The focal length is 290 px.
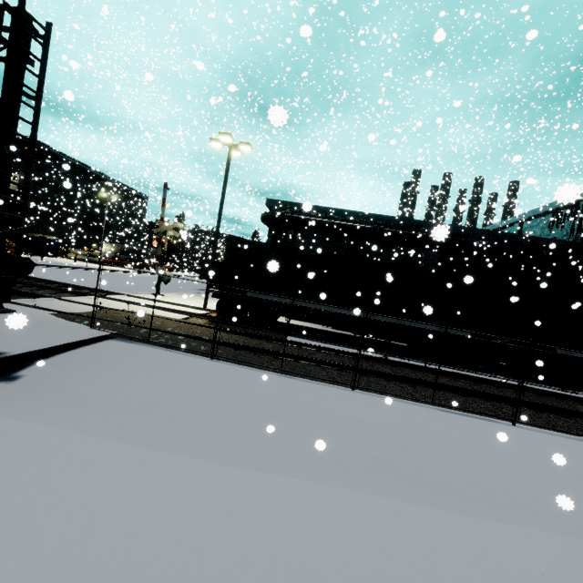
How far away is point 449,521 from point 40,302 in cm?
1433

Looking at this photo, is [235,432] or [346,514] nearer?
[346,514]

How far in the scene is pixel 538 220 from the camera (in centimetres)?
3469

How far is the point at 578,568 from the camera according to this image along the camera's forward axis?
3.14 metres

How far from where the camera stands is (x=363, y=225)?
95.4 feet

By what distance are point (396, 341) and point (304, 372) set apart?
11.7m

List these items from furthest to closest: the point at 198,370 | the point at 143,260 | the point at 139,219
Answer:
1. the point at 139,219
2. the point at 143,260
3. the point at 198,370

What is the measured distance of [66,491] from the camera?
298cm

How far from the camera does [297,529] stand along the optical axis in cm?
301

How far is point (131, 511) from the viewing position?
9.44ft

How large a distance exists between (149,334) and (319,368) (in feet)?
17.2

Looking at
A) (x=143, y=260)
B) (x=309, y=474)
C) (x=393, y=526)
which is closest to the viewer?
(x=393, y=526)

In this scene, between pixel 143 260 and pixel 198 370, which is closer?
pixel 198 370

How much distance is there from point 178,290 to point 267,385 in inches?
929

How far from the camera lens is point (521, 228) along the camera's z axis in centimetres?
3747

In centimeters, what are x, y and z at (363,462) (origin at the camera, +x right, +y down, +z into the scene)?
(126, 302, 515)

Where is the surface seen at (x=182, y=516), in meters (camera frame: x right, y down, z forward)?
(-1.09, 2.26, 2.93)

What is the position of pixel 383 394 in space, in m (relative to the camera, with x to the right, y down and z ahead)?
(2.54, 2.84, 8.00)

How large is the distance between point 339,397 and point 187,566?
17.4ft

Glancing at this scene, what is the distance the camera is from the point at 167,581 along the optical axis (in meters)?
2.31

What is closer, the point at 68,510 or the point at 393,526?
the point at 68,510

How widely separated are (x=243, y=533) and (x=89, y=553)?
51.2 inches

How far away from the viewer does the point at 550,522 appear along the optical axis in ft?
14.8
